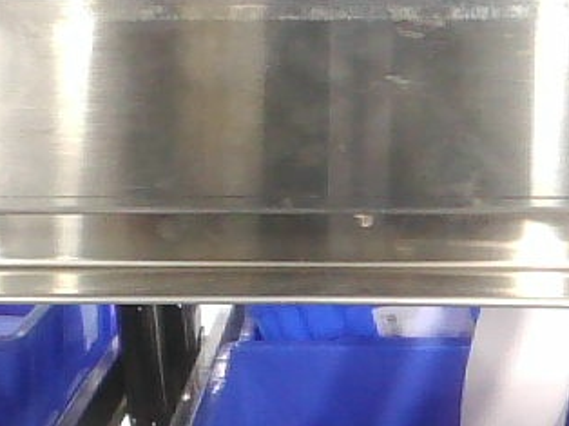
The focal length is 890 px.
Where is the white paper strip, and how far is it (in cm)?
(524, 363), 84.2 cm
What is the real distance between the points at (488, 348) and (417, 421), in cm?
10.5
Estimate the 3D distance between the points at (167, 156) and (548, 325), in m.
0.630
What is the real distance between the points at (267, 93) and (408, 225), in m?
0.073
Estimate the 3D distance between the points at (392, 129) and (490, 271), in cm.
7.1
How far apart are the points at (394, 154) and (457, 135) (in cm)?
2.0
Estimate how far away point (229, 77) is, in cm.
26.5
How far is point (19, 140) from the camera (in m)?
0.272
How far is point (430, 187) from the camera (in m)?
0.271
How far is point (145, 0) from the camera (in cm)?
26.0
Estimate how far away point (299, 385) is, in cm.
89.8
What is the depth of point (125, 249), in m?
0.312
